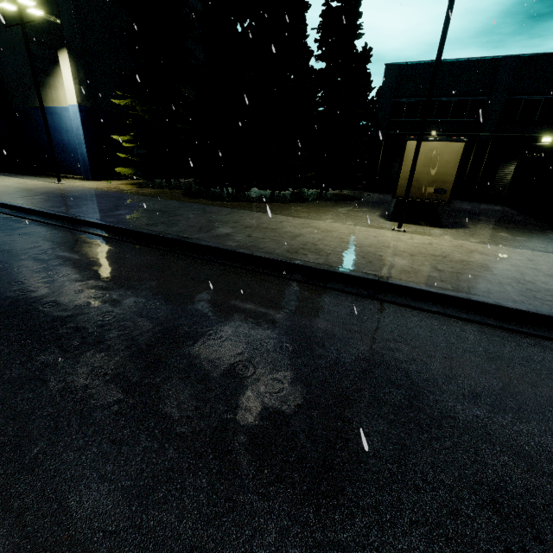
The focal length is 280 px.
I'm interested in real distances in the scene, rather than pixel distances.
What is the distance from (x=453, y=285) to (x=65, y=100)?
28106 millimetres

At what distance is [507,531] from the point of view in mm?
2107

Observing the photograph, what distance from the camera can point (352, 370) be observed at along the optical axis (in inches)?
144

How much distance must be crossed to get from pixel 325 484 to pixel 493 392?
255 cm

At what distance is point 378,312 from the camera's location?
5145mm

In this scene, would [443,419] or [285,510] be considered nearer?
[285,510]

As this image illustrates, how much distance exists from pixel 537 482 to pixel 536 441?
1.74ft

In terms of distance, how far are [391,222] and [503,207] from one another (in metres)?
14.4

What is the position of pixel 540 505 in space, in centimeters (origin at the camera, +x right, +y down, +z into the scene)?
(218, 190, 229)

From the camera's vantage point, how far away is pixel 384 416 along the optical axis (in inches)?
119

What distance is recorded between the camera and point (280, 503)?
2.20m

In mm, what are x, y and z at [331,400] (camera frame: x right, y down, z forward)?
(631, 1425, 3178)

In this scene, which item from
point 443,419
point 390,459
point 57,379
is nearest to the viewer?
point 390,459

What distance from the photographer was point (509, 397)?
3377 mm

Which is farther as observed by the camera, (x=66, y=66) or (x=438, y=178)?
(x=66, y=66)

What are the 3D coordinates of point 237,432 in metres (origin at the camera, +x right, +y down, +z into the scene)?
(-0.39, 1.55, 2.74)

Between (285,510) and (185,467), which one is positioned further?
(185,467)

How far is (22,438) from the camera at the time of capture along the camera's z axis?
2.57 metres

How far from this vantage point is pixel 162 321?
4.46m

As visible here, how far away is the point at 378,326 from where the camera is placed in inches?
185

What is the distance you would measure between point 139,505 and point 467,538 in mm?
2485

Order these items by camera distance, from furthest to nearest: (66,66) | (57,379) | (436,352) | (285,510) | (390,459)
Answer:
(66,66), (436,352), (57,379), (390,459), (285,510)

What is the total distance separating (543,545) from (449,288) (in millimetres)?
4363
